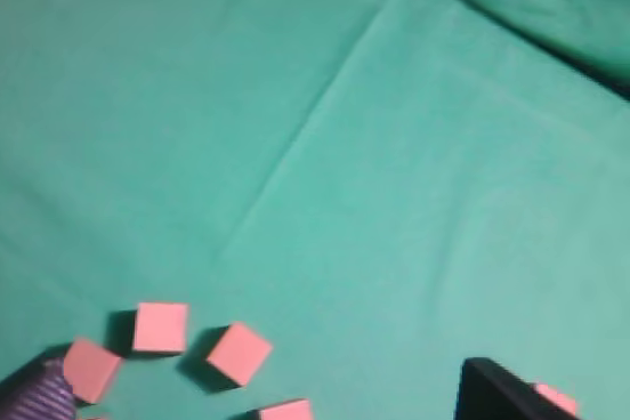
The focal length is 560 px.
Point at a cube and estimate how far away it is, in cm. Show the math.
Pixel: (240, 350)
Endpoints: (225, 373), (254, 333)
Size in the image = √((254 − 225)² + (373 − 333)²) = 49 px
Actual size ≈ 3.0 cm
Distance from the camera = focal length × actual size ÷ size in the image = 560 × 3.0 ÷ 49 = 34.3 cm
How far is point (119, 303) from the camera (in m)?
0.376
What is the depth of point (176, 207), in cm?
39.8
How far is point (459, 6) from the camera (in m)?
0.478
